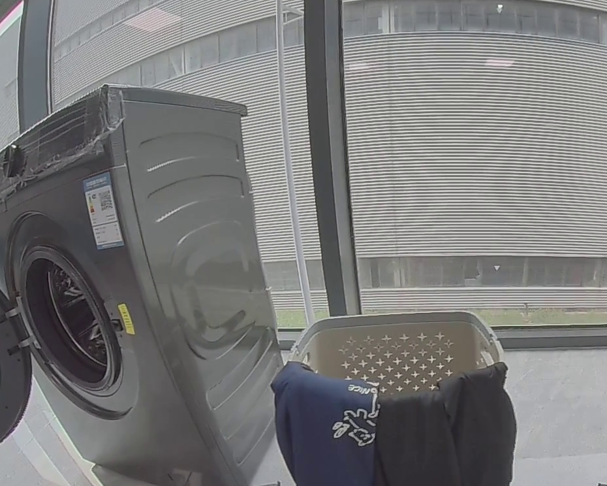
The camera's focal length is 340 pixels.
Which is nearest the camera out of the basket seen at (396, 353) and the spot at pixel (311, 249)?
The basket seen at (396, 353)

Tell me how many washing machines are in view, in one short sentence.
There is one washing machine.

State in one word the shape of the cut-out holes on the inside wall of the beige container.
Stars

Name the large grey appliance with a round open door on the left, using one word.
Washer

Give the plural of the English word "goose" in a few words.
The plural is "geese".

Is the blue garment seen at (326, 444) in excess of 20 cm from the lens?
Yes

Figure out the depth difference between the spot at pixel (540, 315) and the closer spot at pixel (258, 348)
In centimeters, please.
19.9 cm

